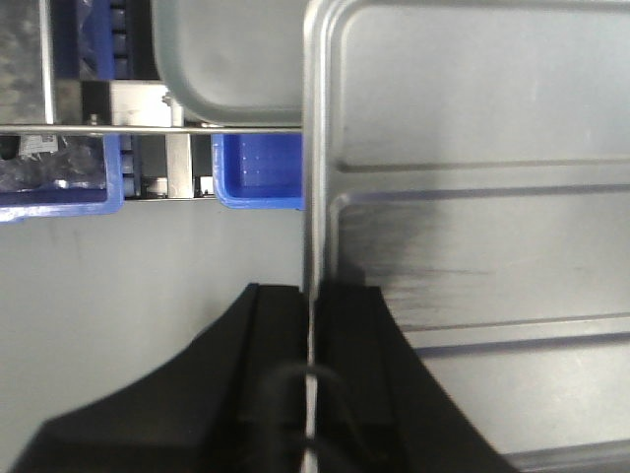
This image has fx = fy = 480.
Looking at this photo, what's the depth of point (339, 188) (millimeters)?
Maybe 125mm.
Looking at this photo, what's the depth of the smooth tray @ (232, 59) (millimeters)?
Maybe 237mm.
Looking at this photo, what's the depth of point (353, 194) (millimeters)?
Maybe 126mm.
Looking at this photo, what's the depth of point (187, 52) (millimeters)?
Maybe 231mm.
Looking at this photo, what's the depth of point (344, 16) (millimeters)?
Maybe 117mm.
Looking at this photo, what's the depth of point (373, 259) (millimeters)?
Maybe 130mm.
